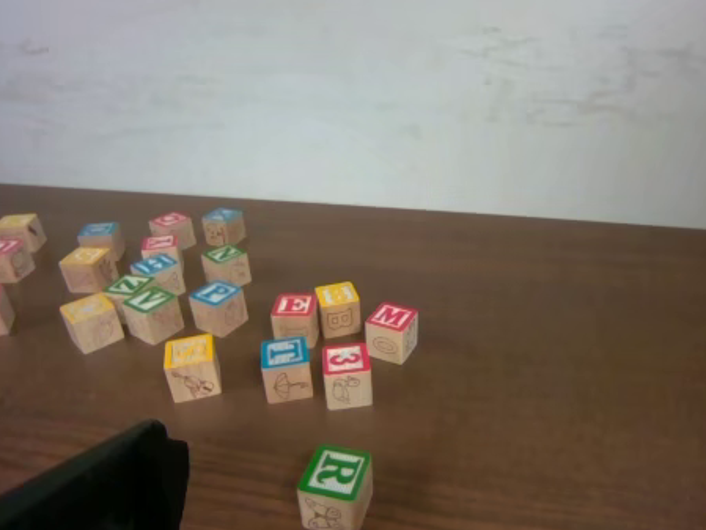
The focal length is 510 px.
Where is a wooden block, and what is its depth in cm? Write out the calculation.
Position in the image: (88, 313)
Edge pixels: (83, 298), (101, 346)
Size in pixels = sqrt((101 - 83)^2 + (346 - 298)^2) = 51 px
Real size: about 4.0 cm
Depth = focal length * real size / size in pixels = 510 * 4.0 / 51 = 40.0 cm
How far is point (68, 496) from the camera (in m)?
0.069
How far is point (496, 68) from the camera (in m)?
0.545
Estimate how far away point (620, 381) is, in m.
0.369
